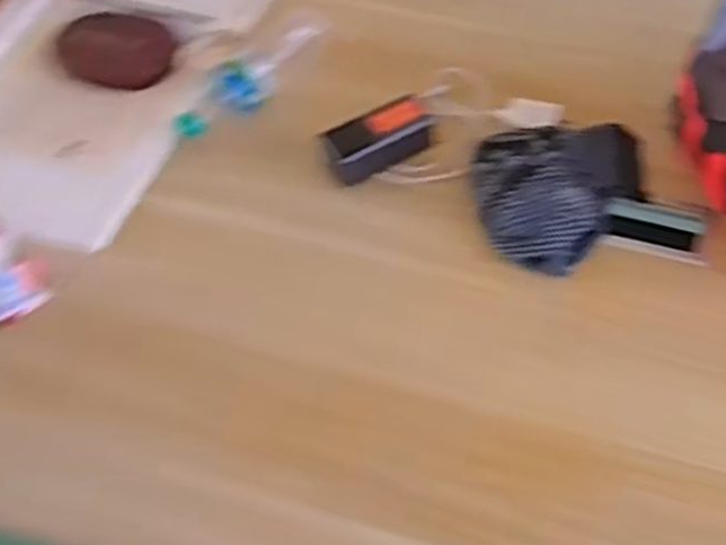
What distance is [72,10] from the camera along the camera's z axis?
1.230m

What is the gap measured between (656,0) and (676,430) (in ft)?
1.648

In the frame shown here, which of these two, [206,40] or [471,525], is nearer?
[471,525]

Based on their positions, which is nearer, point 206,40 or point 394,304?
point 394,304

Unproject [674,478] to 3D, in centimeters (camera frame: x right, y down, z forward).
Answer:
(35.1, 23.4, 93.5)

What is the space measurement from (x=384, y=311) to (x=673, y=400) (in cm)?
34.3

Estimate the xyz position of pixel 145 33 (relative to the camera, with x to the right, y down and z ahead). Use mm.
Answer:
(-262, -306, 1189)

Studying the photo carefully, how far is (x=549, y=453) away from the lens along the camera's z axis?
0.981 metres

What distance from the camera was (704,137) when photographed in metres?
0.808

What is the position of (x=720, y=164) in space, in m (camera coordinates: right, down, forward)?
(0.354, -0.108, 0.803)

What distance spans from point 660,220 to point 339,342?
38.0 cm

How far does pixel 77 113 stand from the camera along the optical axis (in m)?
1.158

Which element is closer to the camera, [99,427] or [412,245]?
[99,427]

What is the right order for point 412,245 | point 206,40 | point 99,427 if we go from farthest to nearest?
point 206,40 > point 412,245 > point 99,427

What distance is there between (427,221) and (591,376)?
262 mm

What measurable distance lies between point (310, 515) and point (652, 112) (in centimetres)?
59.5

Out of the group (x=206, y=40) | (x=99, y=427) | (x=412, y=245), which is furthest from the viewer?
(x=206, y=40)

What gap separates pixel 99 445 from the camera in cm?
90.4

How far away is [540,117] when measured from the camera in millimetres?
1012

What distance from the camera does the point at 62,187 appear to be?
3.602 feet

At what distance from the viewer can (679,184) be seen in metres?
0.975

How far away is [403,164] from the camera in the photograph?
105.1cm

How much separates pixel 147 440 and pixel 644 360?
52.5 centimetres
